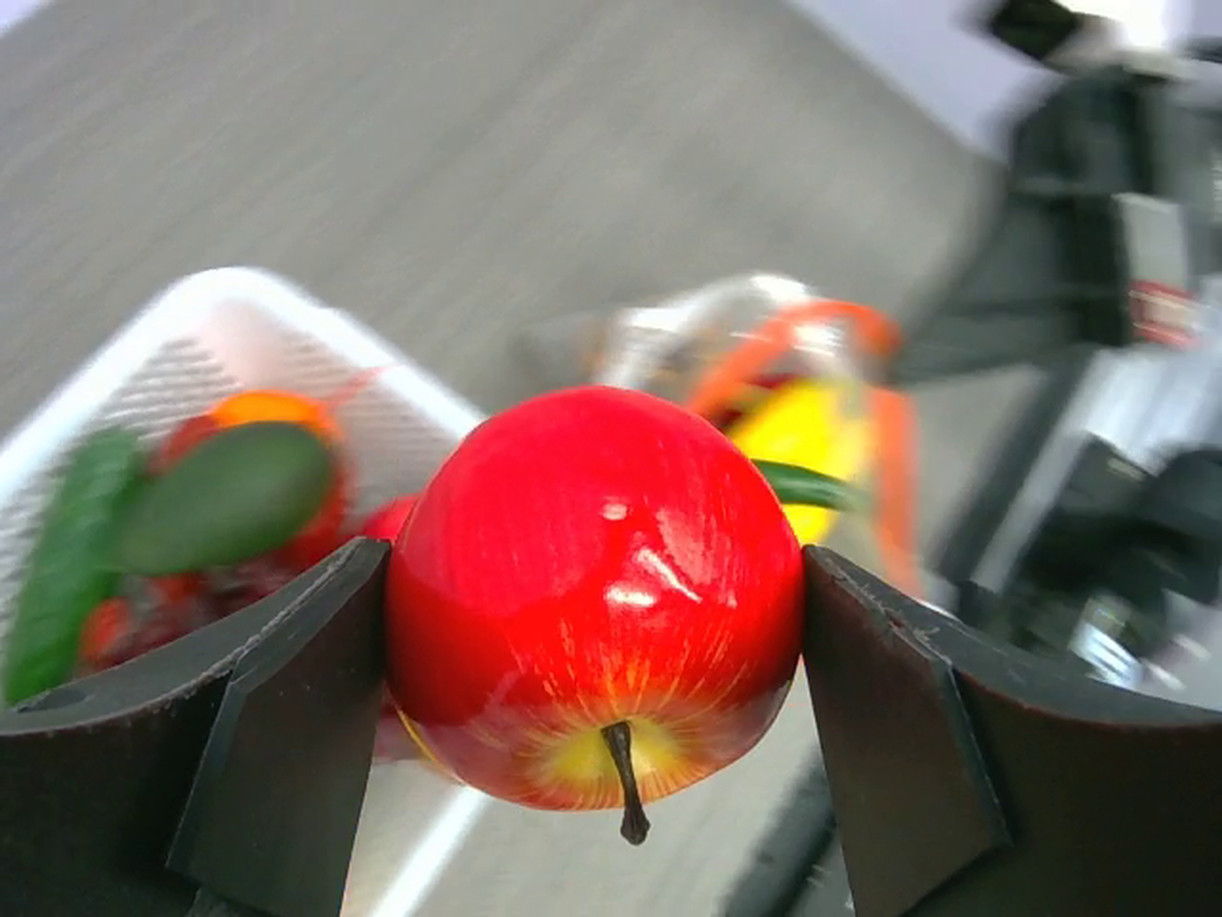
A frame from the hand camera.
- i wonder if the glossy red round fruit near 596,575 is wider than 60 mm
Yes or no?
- yes
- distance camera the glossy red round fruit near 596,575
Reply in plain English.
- The glossy red round fruit near 596,575 sits 11 cm from the camera.
